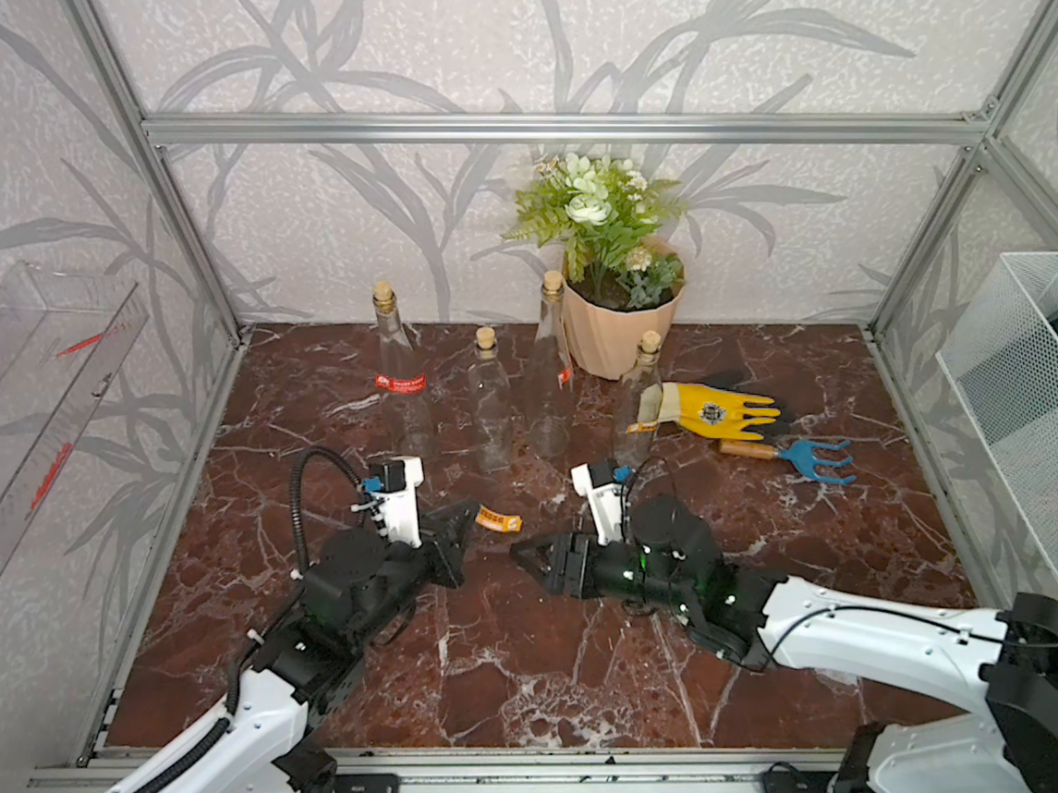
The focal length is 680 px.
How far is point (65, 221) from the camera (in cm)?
83.6
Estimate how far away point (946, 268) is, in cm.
109.8
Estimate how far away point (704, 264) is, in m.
1.18
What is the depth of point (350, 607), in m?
0.61
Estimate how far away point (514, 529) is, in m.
0.80
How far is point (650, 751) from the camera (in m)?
0.80
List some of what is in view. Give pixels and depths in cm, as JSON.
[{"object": "glass bottle near glove", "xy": [640, 392], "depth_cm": 107.5}, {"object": "pink flower pot", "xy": [602, 341], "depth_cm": 106.5}, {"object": "green artificial plant", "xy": [603, 215], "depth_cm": 95.8}, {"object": "yellow gardening glove", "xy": [698, 408], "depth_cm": 109.4}, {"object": "tall slim glass bottle", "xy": [552, 391], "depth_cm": 101.1}]
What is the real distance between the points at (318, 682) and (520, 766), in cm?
33.2
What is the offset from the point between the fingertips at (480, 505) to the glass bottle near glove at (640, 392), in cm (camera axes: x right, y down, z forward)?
23.2, -12.7, 29.3
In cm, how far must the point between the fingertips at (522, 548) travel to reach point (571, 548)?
9.1
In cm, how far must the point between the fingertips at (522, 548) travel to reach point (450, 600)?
19.8
